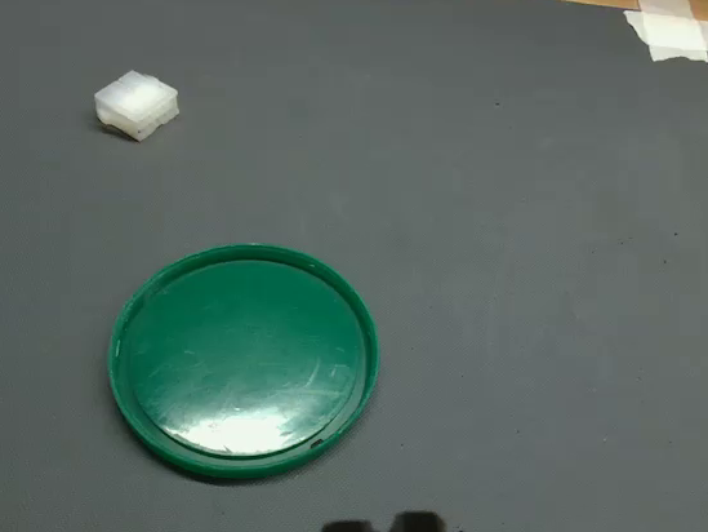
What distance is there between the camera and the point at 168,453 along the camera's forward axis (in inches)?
9.08

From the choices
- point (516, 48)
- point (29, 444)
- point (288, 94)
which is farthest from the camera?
point (516, 48)

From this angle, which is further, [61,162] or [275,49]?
[275,49]

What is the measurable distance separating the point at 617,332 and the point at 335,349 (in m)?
0.104

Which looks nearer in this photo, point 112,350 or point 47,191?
point 112,350

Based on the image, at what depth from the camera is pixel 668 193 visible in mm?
336

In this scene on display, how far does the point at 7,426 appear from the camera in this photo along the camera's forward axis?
0.782ft

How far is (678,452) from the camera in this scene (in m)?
0.256

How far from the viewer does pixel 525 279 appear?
0.974 feet

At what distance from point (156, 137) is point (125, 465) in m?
0.146

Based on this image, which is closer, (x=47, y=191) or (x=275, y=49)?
(x=47, y=191)

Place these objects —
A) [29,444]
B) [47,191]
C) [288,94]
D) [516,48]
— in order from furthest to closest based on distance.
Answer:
[516,48]
[288,94]
[47,191]
[29,444]

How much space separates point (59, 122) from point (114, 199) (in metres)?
0.051

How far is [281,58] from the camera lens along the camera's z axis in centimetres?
37.0

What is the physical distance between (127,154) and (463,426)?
17.3 cm

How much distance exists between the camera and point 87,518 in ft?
0.731

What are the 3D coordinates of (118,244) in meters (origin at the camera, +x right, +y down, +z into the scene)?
(-0.086, -0.008, 0.288)

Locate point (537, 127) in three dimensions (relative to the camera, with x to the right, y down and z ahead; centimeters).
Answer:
(8.3, -6.3, 35.6)

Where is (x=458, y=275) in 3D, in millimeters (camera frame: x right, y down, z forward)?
(39, 4, 294)

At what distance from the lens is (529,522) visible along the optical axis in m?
0.235

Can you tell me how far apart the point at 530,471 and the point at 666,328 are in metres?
0.083

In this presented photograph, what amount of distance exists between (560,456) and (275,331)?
101mm

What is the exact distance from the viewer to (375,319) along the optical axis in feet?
0.911
